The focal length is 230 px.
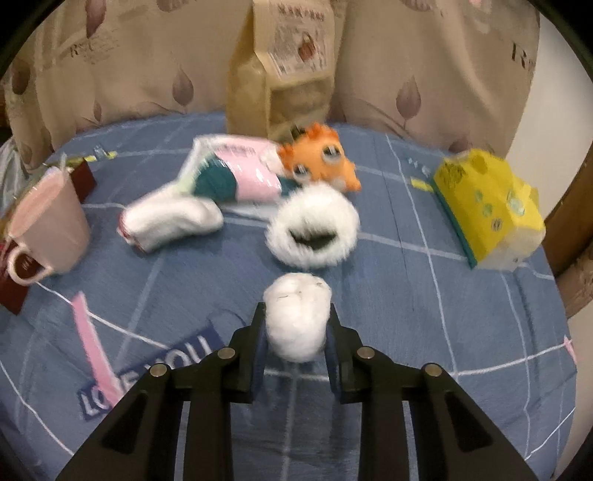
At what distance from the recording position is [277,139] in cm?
26.0

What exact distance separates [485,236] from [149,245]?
1.058ft

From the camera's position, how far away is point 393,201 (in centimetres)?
24.4

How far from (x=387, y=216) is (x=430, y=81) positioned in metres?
0.31

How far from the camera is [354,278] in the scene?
0.577 ft

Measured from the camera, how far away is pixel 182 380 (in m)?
0.07

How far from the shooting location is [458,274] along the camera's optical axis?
0.619 ft

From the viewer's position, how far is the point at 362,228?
0.693 feet

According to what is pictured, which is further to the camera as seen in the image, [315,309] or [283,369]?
[283,369]

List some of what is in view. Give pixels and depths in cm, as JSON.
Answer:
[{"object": "tan paper bag", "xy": [285, 63], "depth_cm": 20.2}, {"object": "white fluffy ball", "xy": [298, 318], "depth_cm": 9.5}, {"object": "white rolled sock", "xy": [171, 222], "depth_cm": 15.3}, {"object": "yellow tissue pack", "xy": [489, 207], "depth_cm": 17.2}, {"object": "orange plush toy", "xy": [319, 159], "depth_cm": 17.6}]

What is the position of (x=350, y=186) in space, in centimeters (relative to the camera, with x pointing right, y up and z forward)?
(5.3, 6.3, 21.2)

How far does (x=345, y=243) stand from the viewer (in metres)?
0.15

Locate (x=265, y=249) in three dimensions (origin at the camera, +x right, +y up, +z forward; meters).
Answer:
(-0.024, 0.001, 0.186)

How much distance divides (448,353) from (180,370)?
0.603ft

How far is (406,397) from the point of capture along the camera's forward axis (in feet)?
0.21

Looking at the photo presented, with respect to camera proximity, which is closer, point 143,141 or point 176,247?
point 176,247

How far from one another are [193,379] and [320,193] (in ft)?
0.47

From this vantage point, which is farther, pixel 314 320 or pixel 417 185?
pixel 417 185
